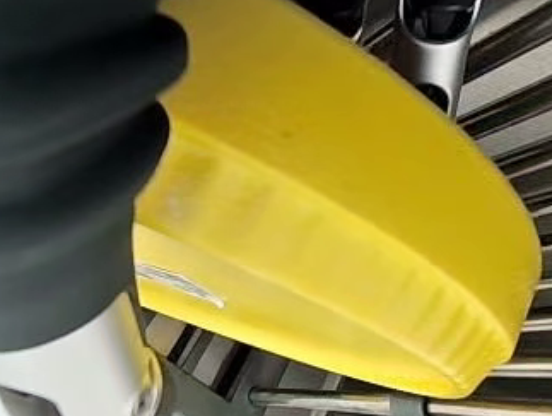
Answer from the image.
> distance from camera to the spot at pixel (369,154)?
86 millimeters
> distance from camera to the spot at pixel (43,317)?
74 millimeters
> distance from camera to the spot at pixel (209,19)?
87 millimeters
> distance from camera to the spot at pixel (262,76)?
87 millimeters
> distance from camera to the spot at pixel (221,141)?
84 millimeters
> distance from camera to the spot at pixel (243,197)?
86 millimeters
